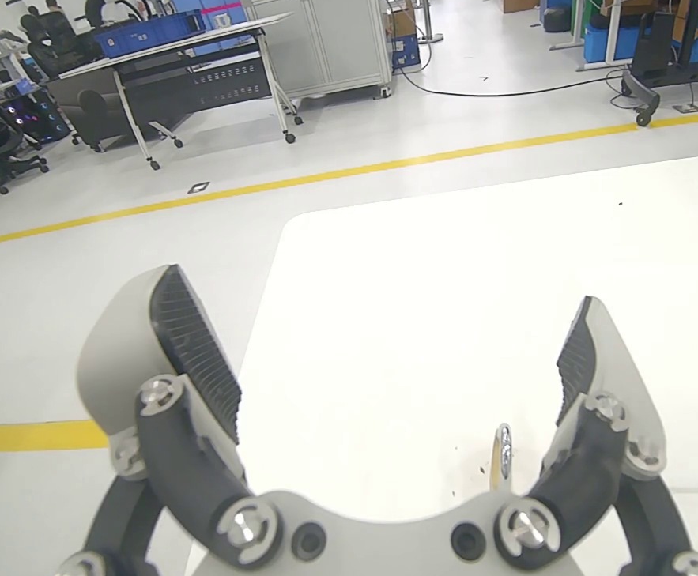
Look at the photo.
[request] Is the camera closer to pixel (79, 532) than to pixel (239, 257)?
Options: Yes | No
[reply] Yes
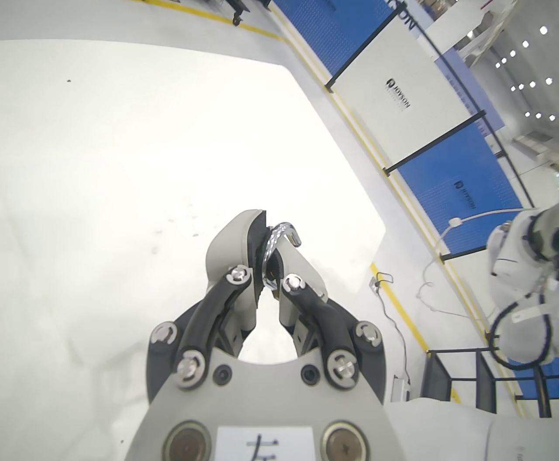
[request] Is the camera closer to pixel (419, 68) than to pixel (72, 324)?
Options: Yes | No
[reply] No
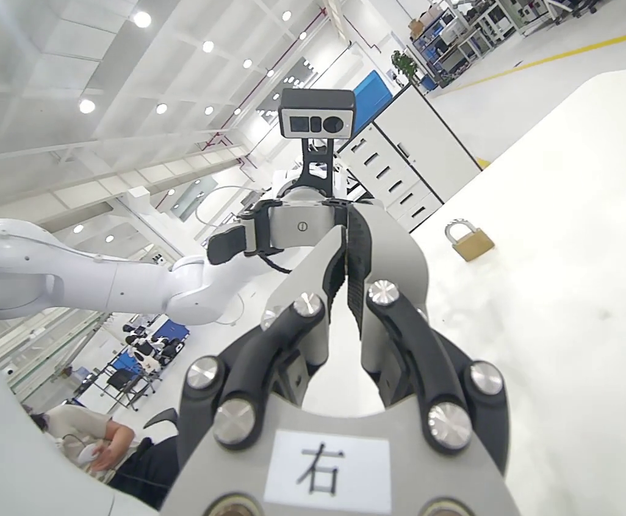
[request] Is the camera closer to pixel (81, 161) than to pixel (540, 497)?
Options: No | Yes
[reply] No
